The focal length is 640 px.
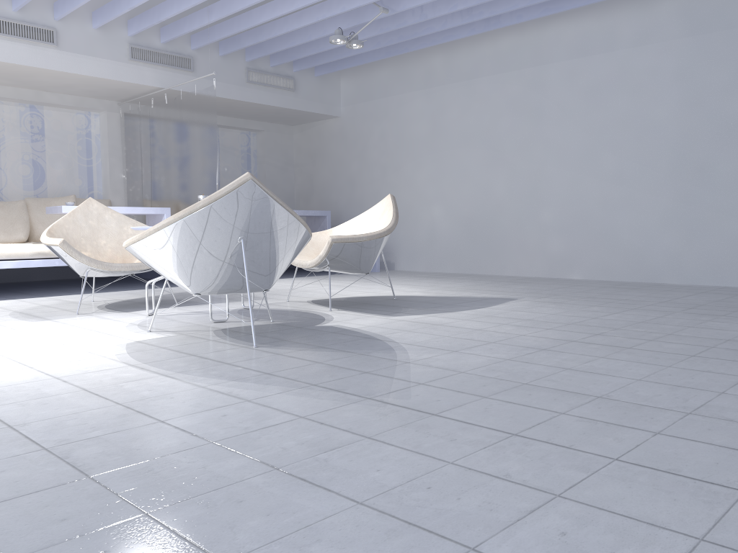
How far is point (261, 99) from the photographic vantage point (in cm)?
754

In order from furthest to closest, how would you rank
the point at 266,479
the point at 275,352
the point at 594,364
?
1. the point at 275,352
2. the point at 594,364
3. the point at 266,479

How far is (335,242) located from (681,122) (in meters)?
3.53

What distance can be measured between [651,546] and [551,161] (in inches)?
227

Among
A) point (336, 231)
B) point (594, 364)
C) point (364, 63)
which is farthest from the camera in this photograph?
point (364, 63)

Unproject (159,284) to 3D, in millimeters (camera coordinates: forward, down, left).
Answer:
(6192, 73, 2028)

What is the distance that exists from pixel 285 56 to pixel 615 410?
21.5 feet

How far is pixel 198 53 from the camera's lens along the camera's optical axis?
22.7 ft

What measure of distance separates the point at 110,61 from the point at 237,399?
543 centimetres

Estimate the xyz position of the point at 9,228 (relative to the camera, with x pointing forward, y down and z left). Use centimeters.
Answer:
(635, -48, 357)

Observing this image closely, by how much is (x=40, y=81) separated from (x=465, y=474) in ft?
21.3

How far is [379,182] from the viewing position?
26.4 feet

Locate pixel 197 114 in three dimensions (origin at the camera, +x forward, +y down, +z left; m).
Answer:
(6.15, -1.56, 1.65)

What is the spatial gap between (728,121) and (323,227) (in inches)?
181

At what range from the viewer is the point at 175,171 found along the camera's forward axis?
6.56 m

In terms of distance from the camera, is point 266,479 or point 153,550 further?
point 266,479

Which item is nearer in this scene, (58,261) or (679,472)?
(679,472)

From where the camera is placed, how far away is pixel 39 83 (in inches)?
251

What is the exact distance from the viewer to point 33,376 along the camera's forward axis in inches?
88.9

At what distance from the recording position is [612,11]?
5.88 m

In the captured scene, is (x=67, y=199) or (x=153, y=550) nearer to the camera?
(x=153, y=550)

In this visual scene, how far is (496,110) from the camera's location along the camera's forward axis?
268 inches

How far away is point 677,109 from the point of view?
555cm
